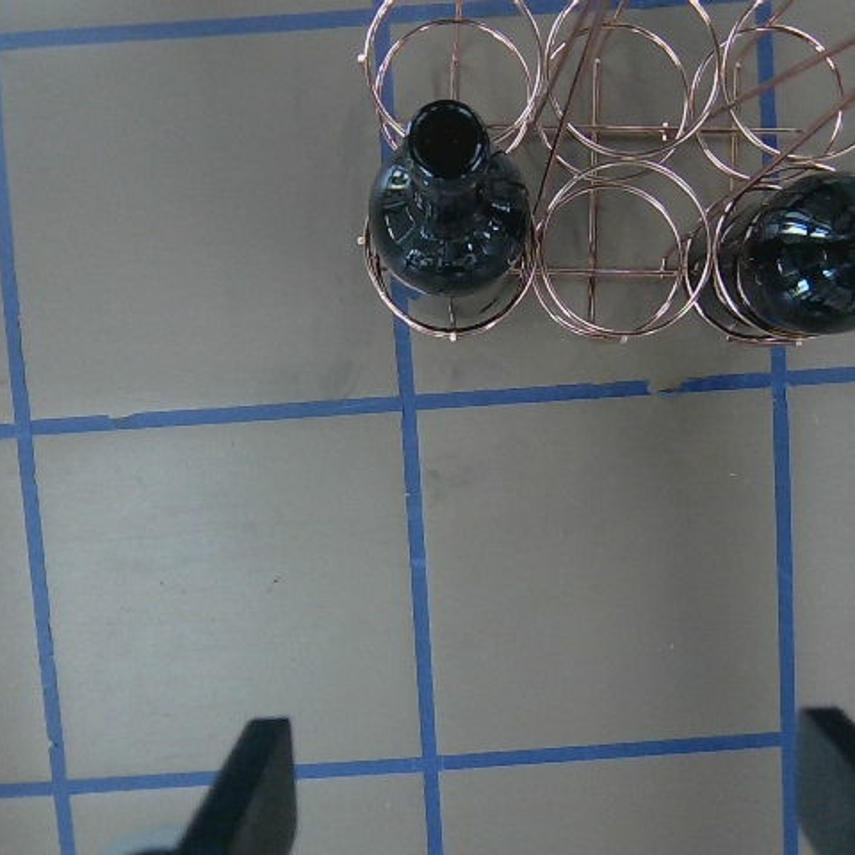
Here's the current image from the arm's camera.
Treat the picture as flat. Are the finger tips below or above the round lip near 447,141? Below.
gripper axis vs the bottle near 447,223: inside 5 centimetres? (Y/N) N.
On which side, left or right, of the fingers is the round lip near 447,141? left
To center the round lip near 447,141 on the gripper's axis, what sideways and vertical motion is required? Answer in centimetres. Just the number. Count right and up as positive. [-2.2, 14.0]
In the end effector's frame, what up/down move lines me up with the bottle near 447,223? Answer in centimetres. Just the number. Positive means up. 12.4
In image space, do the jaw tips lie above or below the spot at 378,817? Above.
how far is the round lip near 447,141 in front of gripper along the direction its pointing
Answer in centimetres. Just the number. 11.7
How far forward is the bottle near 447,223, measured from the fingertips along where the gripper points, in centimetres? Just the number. 17.9
